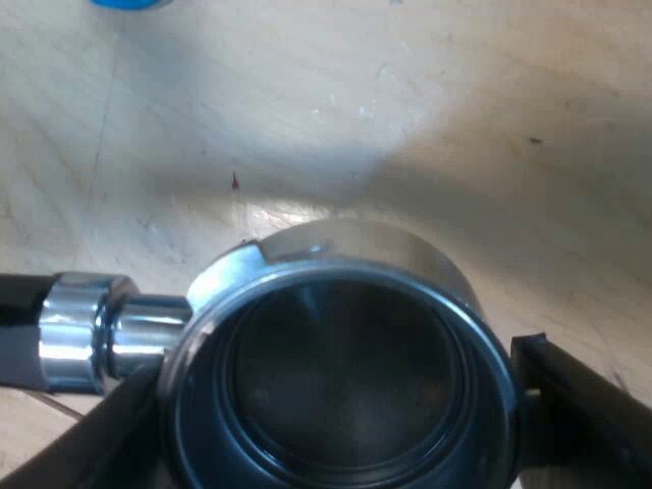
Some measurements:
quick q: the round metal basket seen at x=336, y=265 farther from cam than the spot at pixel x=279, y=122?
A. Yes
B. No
B.
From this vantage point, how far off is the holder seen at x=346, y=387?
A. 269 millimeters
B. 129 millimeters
B.
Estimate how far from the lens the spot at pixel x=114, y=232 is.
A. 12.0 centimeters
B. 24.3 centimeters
B.
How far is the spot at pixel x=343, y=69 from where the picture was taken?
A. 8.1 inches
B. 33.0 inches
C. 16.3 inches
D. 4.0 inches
A.
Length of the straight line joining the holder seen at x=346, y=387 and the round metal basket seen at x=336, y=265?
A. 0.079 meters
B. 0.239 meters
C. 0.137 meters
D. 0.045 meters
D.
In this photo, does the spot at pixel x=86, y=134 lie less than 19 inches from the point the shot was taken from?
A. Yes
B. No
A.
